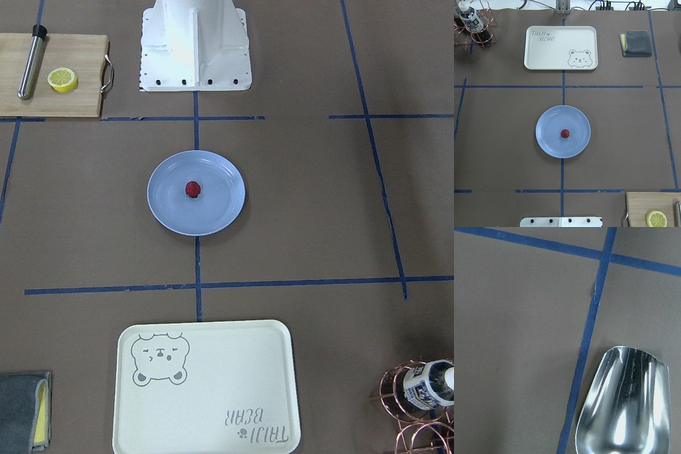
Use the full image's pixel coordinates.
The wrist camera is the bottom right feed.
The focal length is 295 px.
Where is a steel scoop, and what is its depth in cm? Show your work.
Pixel: (625, 420)
Endpoints: (578, 419), (669, 419)
Span in pixels = 669 - 578 = 91 px
Physical span ≈ 9.7 cm
Distance = focal length · physical span / span in pixels = 295 · 9.7 / 91 = 31.4 cm
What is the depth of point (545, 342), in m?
0.34
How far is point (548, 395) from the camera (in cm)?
34.4
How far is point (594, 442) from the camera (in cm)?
32.5
